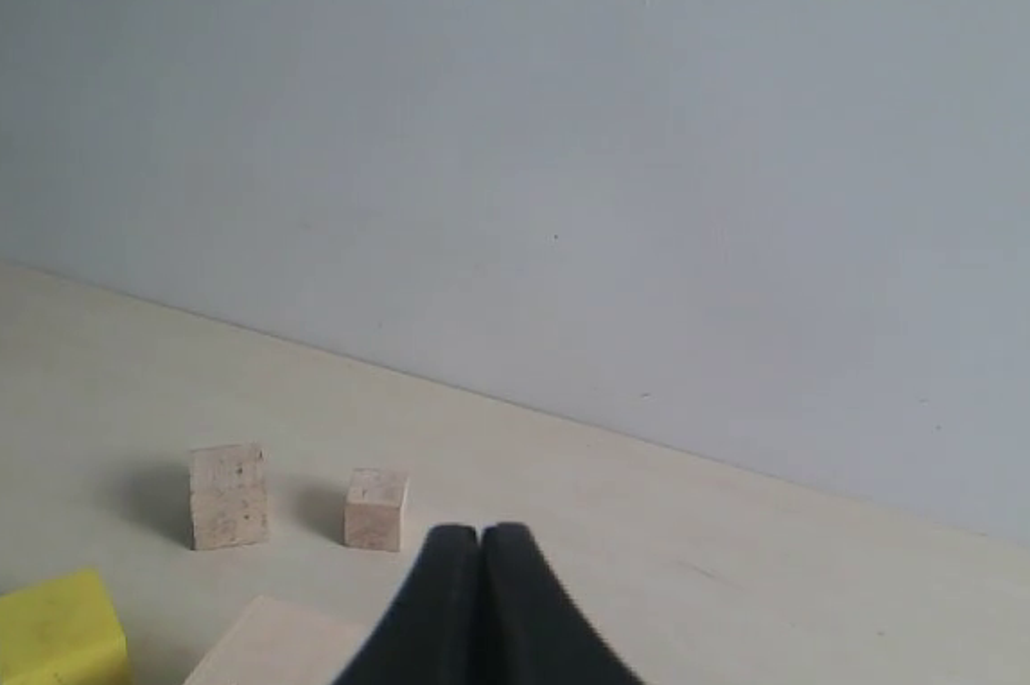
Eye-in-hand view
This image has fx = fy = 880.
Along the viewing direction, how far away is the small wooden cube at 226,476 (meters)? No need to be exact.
0.60 m
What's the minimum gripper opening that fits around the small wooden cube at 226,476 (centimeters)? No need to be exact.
5 cm
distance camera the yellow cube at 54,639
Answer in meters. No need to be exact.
0.46 m
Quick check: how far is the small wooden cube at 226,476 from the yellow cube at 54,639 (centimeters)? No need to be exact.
17 cm
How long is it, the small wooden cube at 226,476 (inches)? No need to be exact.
3 in
